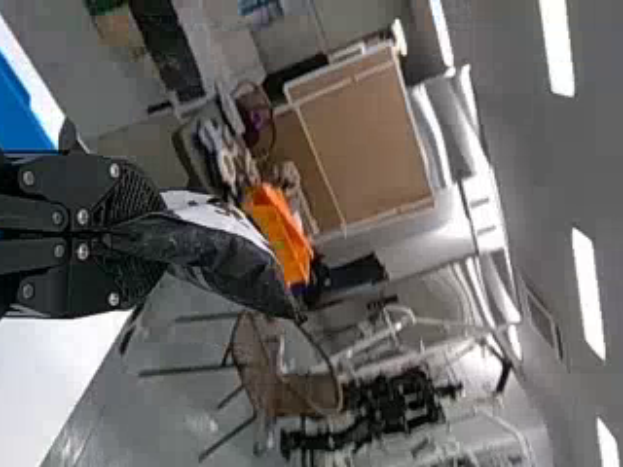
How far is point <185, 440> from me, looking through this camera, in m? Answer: Roughly 2.043 m.
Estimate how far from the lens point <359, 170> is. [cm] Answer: Point <359, 170> sits about 360.1 cm away.
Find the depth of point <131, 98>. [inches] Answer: Estimated at 114.4 in.
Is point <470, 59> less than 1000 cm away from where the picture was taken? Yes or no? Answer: Yes.
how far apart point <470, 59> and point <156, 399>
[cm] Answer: 435.5 cm
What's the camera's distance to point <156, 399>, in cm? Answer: Somewhere near 194.8 cm.
